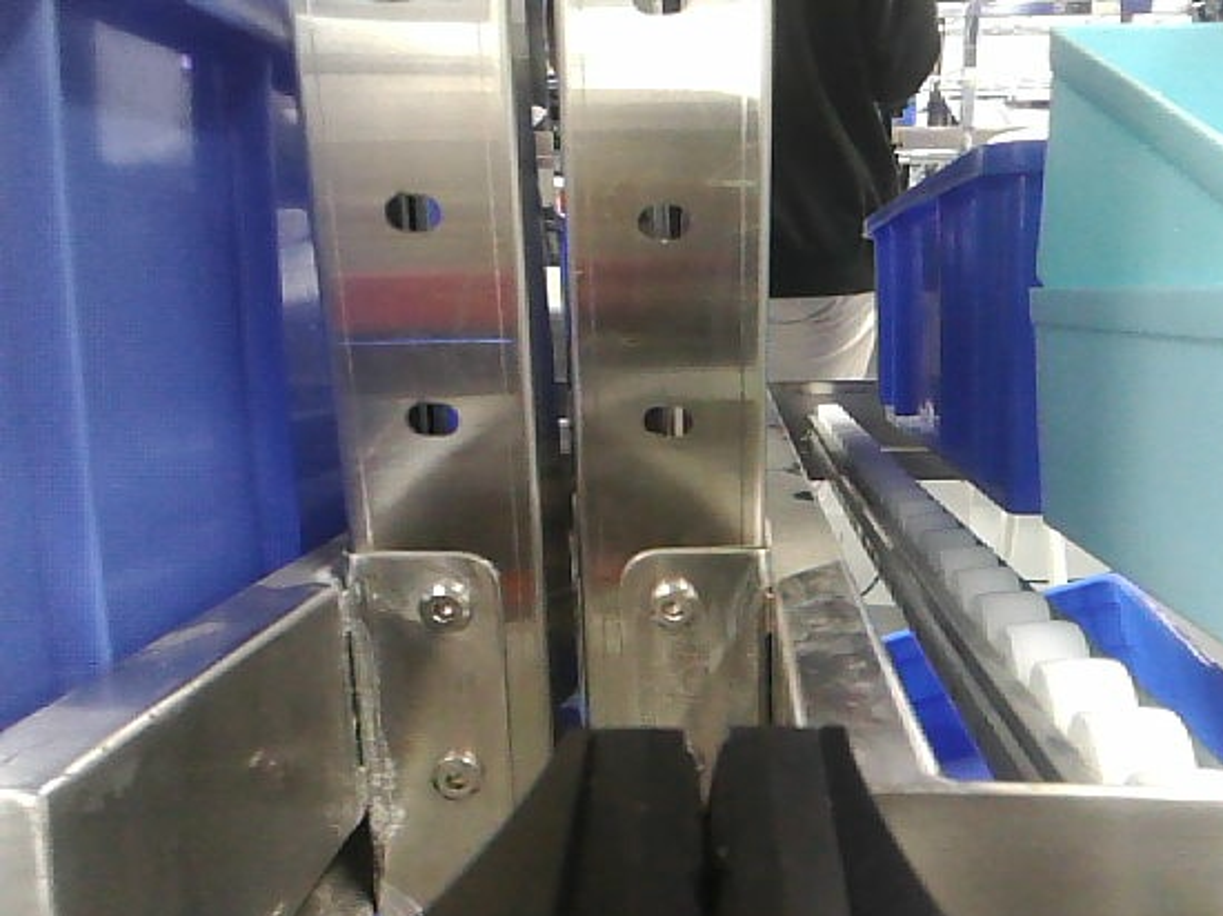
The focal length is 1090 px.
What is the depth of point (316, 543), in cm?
33.6
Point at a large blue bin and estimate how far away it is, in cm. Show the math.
Location: (975, 379)
Endpoints: (952, 460), (956, 160)
Size in the image = sqrt((956 - 952)^2 + (460 - 160)^2) = 300 px
Physical size ≈ 16.3 cm
Distance = focal length * physical size / size in the image = 1090 * 16.3 / 300 = 59.2 cm
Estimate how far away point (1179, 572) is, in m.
0.333
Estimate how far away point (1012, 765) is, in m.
0.291
